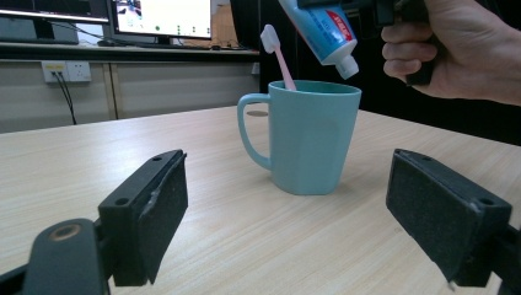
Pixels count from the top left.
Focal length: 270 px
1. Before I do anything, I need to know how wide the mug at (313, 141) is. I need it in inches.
Approximately 4.2 inches.
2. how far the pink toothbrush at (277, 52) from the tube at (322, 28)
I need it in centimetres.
Approximately 6.2 centimetres.
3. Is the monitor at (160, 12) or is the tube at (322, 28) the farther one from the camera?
The monitor.
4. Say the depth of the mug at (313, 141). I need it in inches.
Approximately 9.3 inches.
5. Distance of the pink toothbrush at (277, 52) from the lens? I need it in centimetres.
Approximately 28.7 centimetres.
